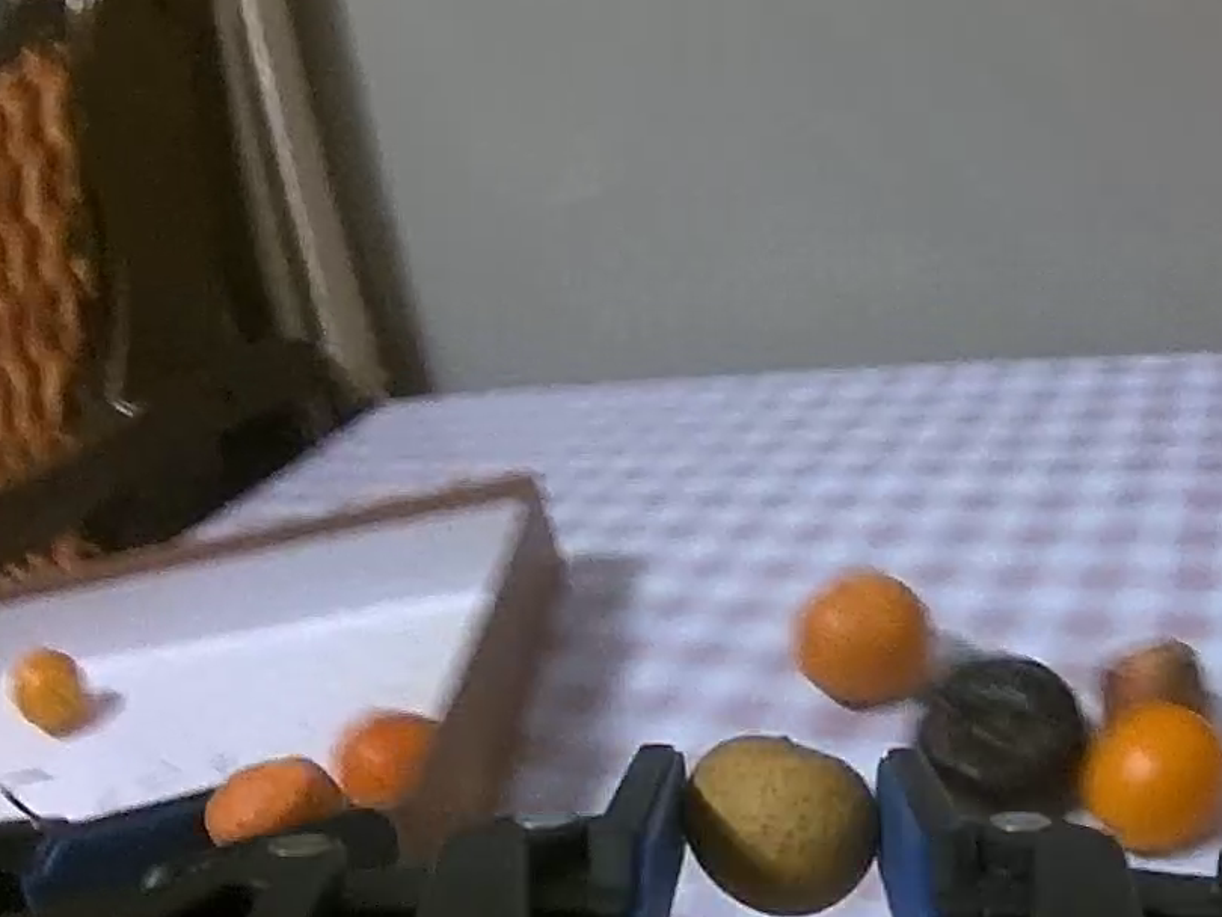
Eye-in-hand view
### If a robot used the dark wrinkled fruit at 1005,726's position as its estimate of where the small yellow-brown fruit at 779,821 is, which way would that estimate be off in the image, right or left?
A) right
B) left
A

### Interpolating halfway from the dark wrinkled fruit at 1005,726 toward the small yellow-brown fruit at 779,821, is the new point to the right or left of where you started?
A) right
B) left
B

